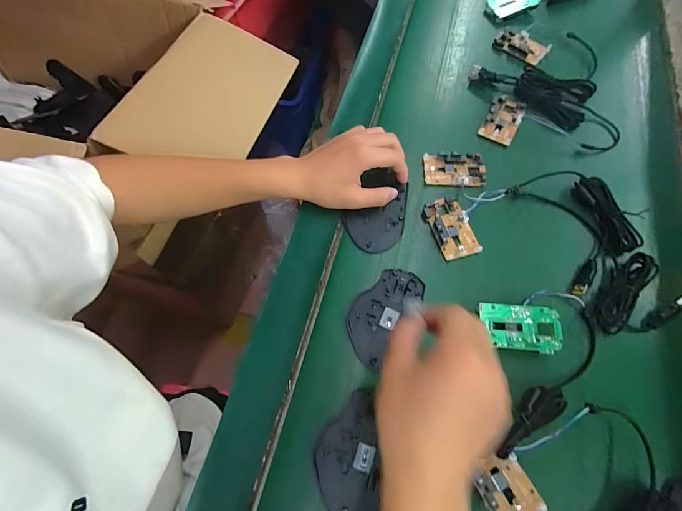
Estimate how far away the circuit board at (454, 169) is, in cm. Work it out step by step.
Endpoints: (423, 168), (486, 170)
Actual size ≈ 8.1 cm
Size in the image = √((486 − 423)² + (170 − 168)²) = 63 px
Focal length ≈ 350 px
Depth = focal length × actual size ÷ size in the image = 350 × 8.1 ÷ 63 = 45.0 cm
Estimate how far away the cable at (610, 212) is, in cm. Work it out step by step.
Endpoints: (579, 177), (630, 252)
Actual size ≈ 10.9 cm
Size in the image = √((630 − 579)² + (252 − 177)²) = 91 px
Depth = focal length × actual size ÷ size in the image = 350 × 10.9 ÷ 91 = 41.9 cm
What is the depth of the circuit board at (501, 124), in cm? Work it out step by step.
Endpoints: (512, 98), (490, 141)
Actual size ≈ 6.6 cm
Size in the image = √((512 − 490)² + (141 − 98)²) = 48 px
Depth = focal length × actual size ÷ size in the image = 350 × 6.6 ÷ 48 = 48.1 cm
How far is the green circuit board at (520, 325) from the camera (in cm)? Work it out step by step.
Endpoints: (480, 319), (561, 327)
Actual size ≈ 8.4 cm
Size in the image = √((561 − 480)² + (327 − 319)²) = 81 px
Depth = focal length × actual size ÷ size in the image = 350 × 8.4 ÷ 81 = 36.3 cm
